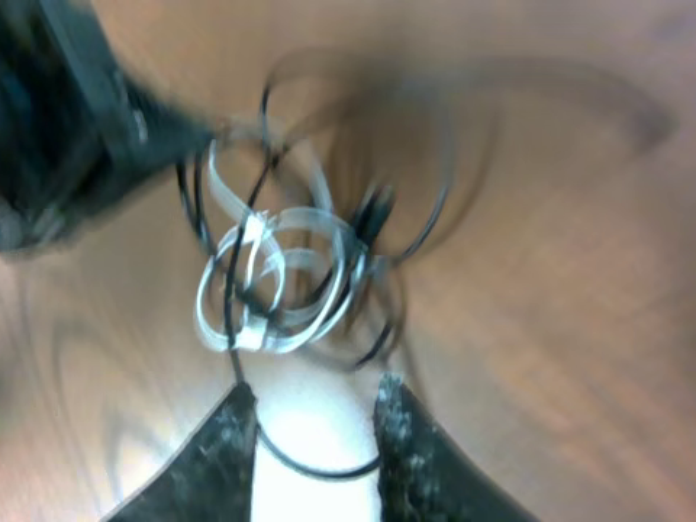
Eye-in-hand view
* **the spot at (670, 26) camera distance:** 31 cm.
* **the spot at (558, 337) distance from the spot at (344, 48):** 28 cm.
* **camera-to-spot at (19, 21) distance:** 15 cm.
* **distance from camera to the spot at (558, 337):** 28 cm.
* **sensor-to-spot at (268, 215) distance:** 37 cm.
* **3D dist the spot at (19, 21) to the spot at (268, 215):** 23 cm.
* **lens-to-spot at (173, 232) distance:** 39 cm.
